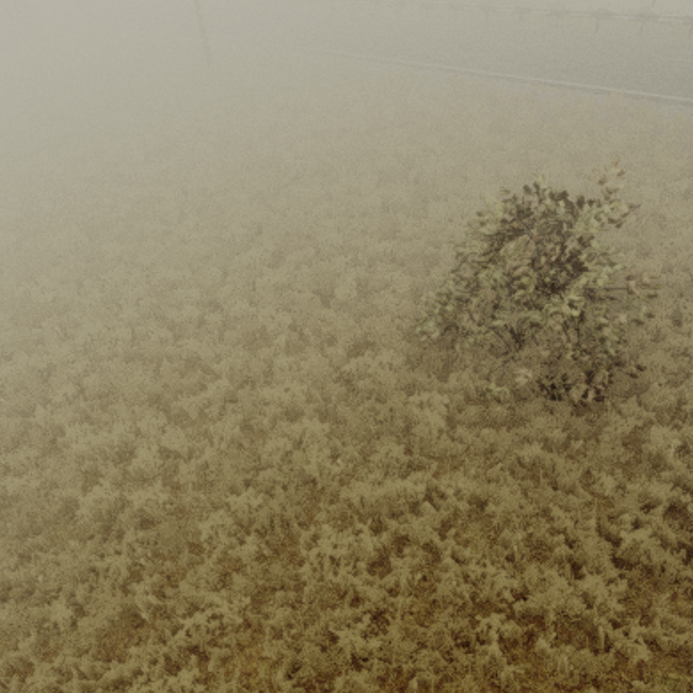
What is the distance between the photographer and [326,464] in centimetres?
824

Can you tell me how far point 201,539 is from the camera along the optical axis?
24.3 ft

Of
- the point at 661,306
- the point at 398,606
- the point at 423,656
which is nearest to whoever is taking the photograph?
the point at 423,656

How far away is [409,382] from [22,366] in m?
7.30

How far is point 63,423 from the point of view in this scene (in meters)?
9.65

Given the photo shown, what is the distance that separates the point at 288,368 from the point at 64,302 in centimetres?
618

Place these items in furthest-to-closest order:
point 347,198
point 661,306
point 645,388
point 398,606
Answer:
point 347,198 > point 661,306 > point 645,388 > point 398,606

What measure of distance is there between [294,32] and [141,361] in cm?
2977

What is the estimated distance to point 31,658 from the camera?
20.5ft

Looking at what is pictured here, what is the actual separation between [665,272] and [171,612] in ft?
37.3

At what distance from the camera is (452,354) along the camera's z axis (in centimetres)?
1029

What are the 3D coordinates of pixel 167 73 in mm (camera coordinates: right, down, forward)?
(-8894, -13332, 28369)

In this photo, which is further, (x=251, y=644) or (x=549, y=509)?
(x=549, y=509)

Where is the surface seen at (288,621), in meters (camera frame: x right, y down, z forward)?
(-0.74, 3.45, 6.88)

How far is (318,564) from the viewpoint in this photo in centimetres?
751

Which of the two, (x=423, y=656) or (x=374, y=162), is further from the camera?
(x=374, y=162)

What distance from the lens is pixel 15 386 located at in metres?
10.5

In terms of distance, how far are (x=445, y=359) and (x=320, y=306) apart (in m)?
2.83

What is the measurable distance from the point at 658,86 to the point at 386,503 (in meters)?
19.5

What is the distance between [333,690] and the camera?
624 cm

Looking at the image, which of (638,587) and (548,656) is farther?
(638,587)

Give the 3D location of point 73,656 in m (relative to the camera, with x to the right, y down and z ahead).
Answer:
(-3.42, 3.89, 6.66)

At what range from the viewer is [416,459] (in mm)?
8697
